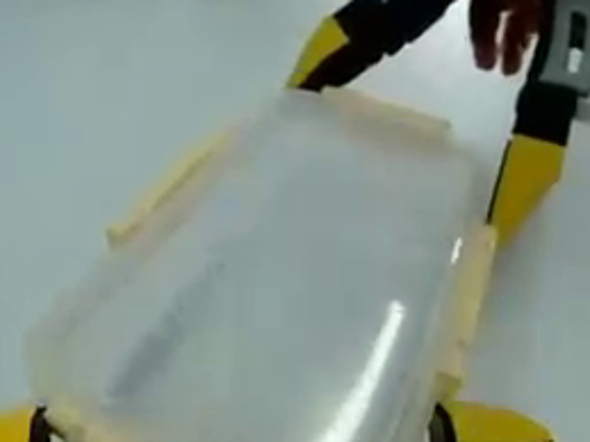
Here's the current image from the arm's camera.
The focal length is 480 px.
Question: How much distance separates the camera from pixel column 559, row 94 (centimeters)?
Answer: It's about 15.5 cm away.

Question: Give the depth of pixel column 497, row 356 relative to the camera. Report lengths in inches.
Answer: Estimated at 8.0 in.

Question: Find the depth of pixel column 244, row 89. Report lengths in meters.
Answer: Its depth is about 0.357 m.

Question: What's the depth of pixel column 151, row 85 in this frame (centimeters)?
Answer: It's about 35.9 cm away.

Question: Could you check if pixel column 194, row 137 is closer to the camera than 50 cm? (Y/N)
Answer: Y

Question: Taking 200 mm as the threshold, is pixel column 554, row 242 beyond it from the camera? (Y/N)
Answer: Y

